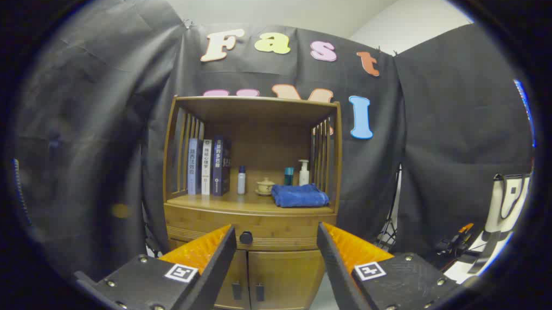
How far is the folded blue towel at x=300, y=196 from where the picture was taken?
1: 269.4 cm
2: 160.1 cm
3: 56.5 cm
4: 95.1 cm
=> 3: 56.5 cm
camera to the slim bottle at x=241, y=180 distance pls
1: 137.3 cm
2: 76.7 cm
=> 2: 76.7 cm
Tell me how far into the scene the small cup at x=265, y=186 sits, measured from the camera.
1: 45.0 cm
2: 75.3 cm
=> 2: 75.3 cm
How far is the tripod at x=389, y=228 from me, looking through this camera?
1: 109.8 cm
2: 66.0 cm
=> 1: 109.8 cm
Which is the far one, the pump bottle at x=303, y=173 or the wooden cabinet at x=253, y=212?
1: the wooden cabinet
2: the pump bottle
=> 2: the pump bottle
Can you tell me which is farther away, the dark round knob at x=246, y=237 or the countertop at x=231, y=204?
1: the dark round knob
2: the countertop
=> 2: the countertop
